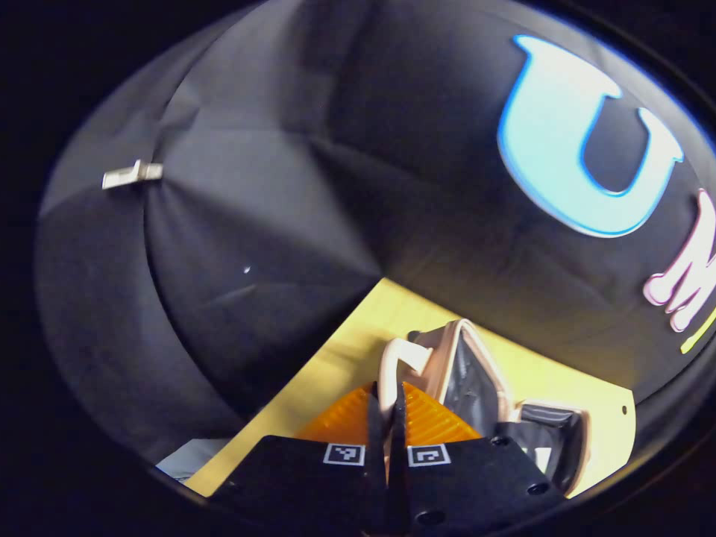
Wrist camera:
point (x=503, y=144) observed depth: 225 mm
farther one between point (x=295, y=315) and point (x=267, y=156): point (x=295, y=315)
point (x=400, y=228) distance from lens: 402 mm
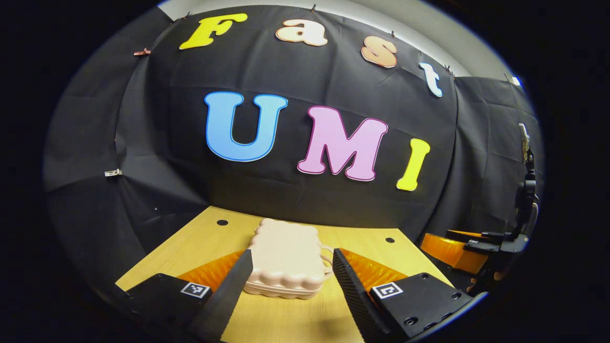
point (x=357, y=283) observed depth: 92 mm
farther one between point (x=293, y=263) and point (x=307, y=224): point (x=307, y=224)
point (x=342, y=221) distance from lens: 813 mm
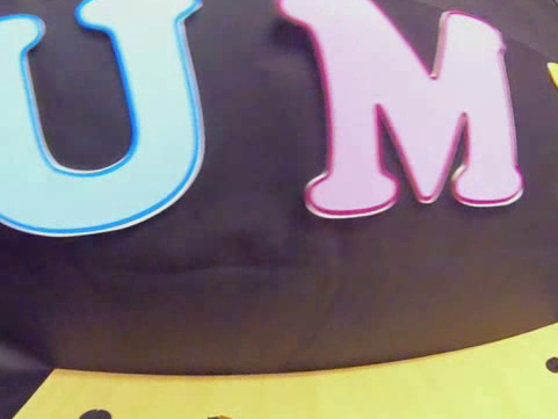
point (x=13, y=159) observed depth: 305 mm
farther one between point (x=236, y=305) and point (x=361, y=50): point (x=236, y=305)
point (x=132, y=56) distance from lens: 307 mm
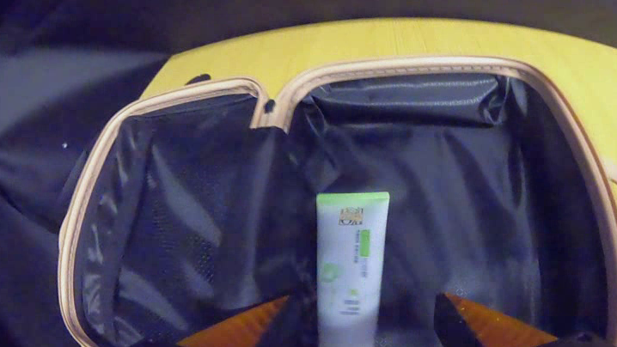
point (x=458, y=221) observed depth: 187 mm
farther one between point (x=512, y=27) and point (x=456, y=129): point (x=512, y=27)
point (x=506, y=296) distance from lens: 146 mm
